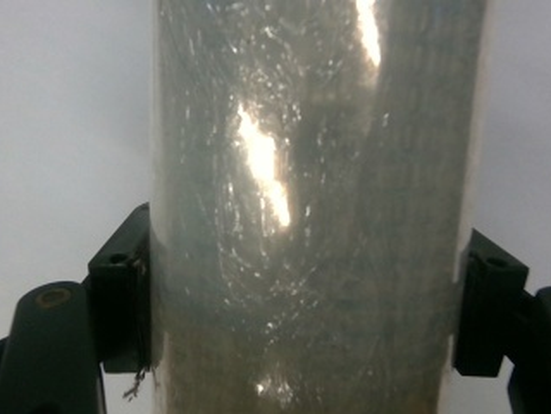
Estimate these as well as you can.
Of the spot at (150, 95) and the spot at (107, 269), the camera is farther from the spot at (150, 95).
Measured from the camera, the roll at (315, 207) is 6 cm away.
Looking through the camera, the spot at (217, 394) is about 7 cm away.
Relative to the camera, the spot at (93, 316) sits at a depth of 7 cm.
